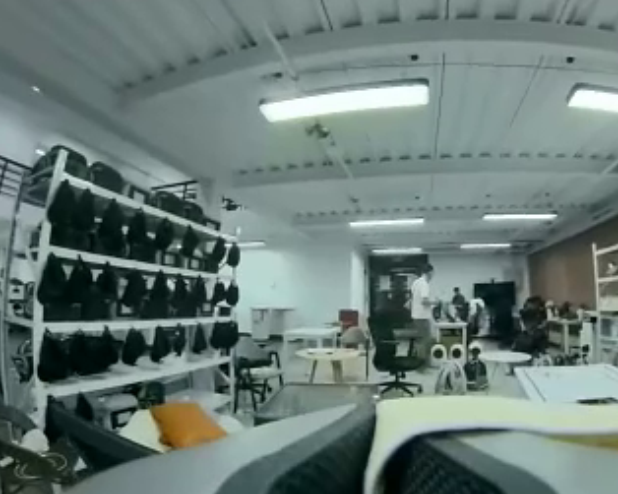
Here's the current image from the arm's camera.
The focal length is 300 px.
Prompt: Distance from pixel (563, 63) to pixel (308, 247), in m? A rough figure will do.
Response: 4.28 metres

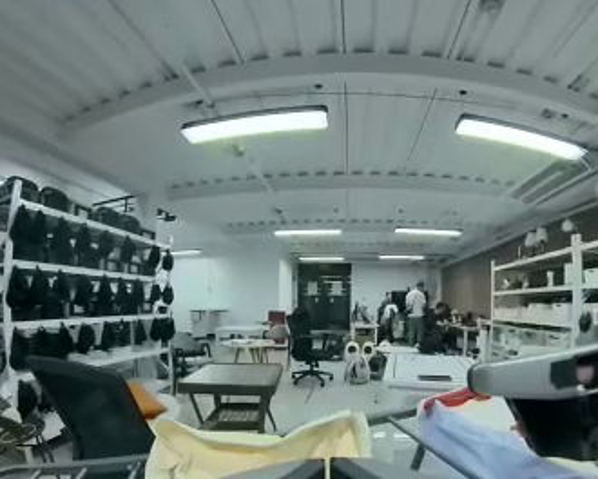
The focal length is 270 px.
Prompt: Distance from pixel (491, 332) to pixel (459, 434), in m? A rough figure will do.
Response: 4.78 metres

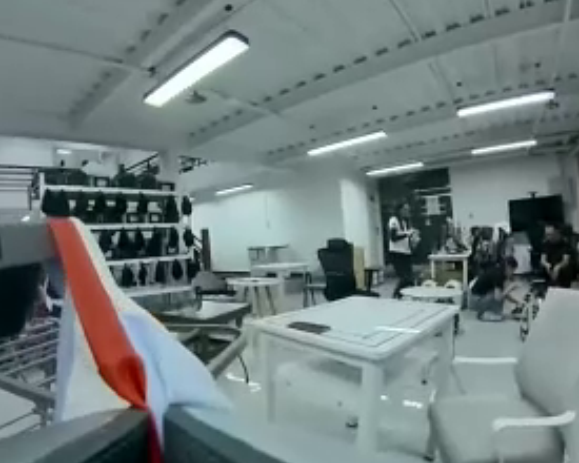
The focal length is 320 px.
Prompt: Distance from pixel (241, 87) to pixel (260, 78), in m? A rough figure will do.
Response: 0.26 metres

